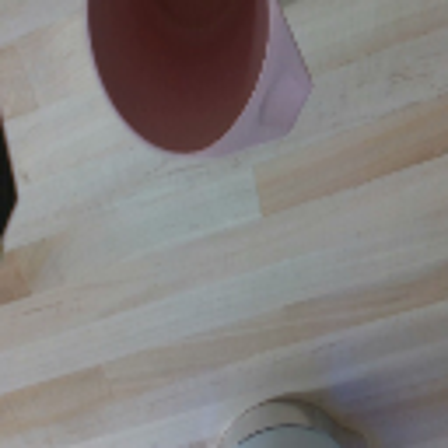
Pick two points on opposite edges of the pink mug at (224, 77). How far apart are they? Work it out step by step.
True span ≈ 9.2 cm
Edges: (103, 77), (309, 77)
Span in the image = 309 − 103 = 206 px
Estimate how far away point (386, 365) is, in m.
0.382
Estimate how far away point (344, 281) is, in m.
0.348
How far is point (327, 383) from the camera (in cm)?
39.0
